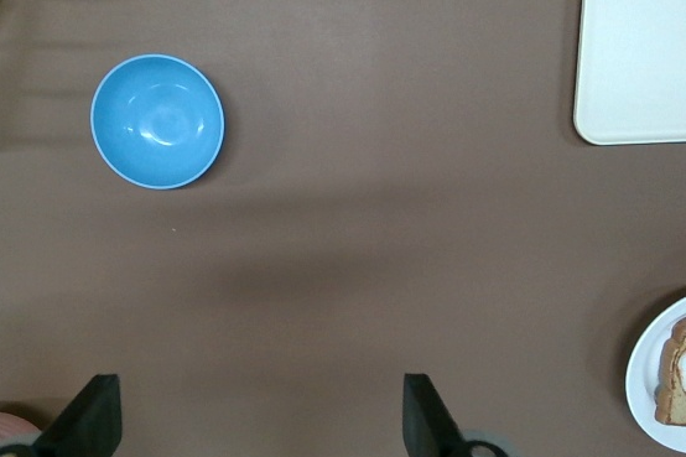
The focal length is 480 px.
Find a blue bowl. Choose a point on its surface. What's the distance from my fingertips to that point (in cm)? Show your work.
Where the fingertips would meet: at (263, 385), depth ≈ 16.4 cm
Blue bowl: at (156, 108), depth ≈ 51.5 cm
Forward = object depth − fingertip depth = 51.5 − 16.4 = 35.1 cm
Right of the fingertips ≈ -13.7 cm
Down from the fingertips ≈ -16.5 cm
Distance = √(forward² + right² + down²) = √(35.1² + (-13.7)² + (-16.5)²) = 41.1 cm
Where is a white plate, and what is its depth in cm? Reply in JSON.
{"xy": [645, 358], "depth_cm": 58.2}
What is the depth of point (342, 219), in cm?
55.4
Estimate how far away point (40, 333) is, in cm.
58.1
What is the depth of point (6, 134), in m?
0.531
